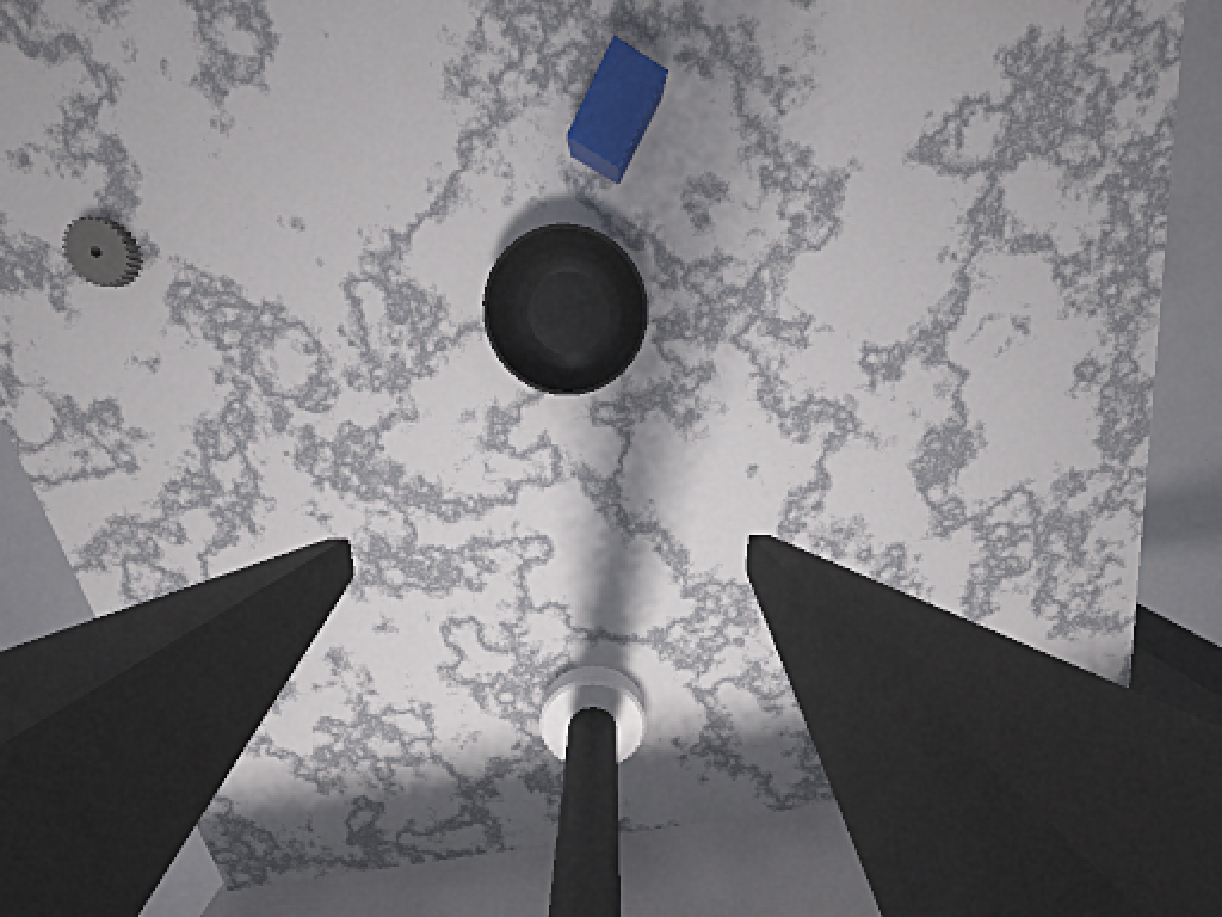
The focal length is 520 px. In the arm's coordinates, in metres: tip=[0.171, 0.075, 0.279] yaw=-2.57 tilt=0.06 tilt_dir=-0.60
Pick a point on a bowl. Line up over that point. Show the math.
Bowl: pixel (564, 309)
Going straight down, the gripper lands at: (593, 389)
Error right in the picture ≈ -0.019 m
Error up in the picture ≈ 0.057 m
Picture right, in the arm's axes = (cos(yaw), sin(yaw)) = (cos(-2.57), sin(-2.57)) = (-0.841, -0.541)
Picture up, in the arm's axes = (-sin(yaw), cos(yaw)) = (0.541, -0.841)
Move = error right * picture right + error up * picture up = -0.019 * (-0.841, -0.541) + 0.057 * (0.541, -0.841) = (0.047, -0.038) m
Goal = tip + move = (0.171, 0.075) + (0.047, -0.038) = (0.218, 0.037) m
Distance to move = sqrt(0.047^2 + (-0.038)^2) = 0.060 m
Lined up already (within 0.02 m)? 0.060 >= 0.02, so no
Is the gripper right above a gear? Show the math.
Gear: pixel (101, 251)
Going straight down, the gripper lands at: (593, 389)
Error right in the picture ≈ -0.330 m
Error up in the picture ≈ 0.093 m
Picture right, in the arm's axes = (cos(yaw), sin(yaw)) = (cos(-2.57), sin(-2.57)) = (-0.841, -0.541)
Picture up, in the arm's axes = (-sin(yaw), cos(yaw)) = (0.541, -0.841)
Move = error right * picture right + error up * picture up = -0.330 * (-0.841, -0.541) + 0.093 * (0.541, -0.841) = (0.328, 0.100) m
Goal = tip + move = (0.171, 0.075) + (0.328, 0.100) = (0.499, 0.175) m
Distance to move = sqrt(0.328^2 + 0.100^2) = 0.343 m
Lined up (within 0.02 m)? 0.343 >= 0.02, so no
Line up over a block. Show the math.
Block: pixel (616, 111)
Going straight down, the gripper lands at: (593, 389)
Error right in the picture ≈ 0.017 m
Error up in the picture ≈ 0.167 m
Picture right, in the arm's axes = (cos(yaw), sin(yaw)) = (cos(-2.57), sin(-2.57)) = (-0.841, -0.541)
Picture up, in the arm's axes = (-sin(yaw), cos(yaw)) = (0.541, -0.841)
Move = error right * picture right + error up * picture up = 0.017 * (-0.841, -0.541) + 0.167 * (0.541, -0.841) = (0.076, -0.150) m
Goal = tip + move = (0.171, 0.075) + (0.076, -0.150) = (0.247, -0.075) m
Distance to move = sqrt(0.076^2 + (-0.150)^2) = 0.168 m
Lined up already (within 0.02 m)? 0.168 >= 0.02, so no
